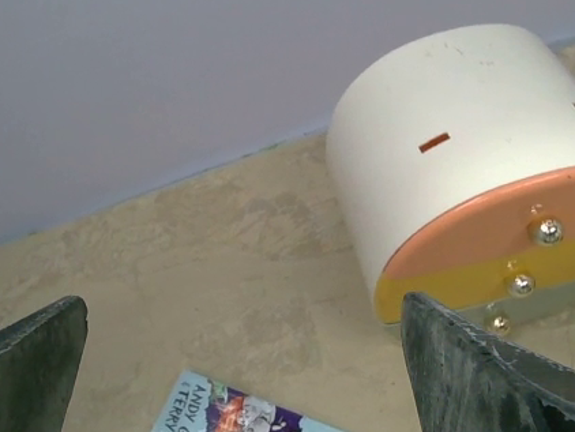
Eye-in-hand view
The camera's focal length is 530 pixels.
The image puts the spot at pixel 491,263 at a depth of 15.9 inches.
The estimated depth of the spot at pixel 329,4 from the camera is 23.9 inches.
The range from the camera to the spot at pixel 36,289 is 24.7 inches.
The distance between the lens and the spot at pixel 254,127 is 27.5 inches.
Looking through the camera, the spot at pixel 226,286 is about 23.8 inches away.
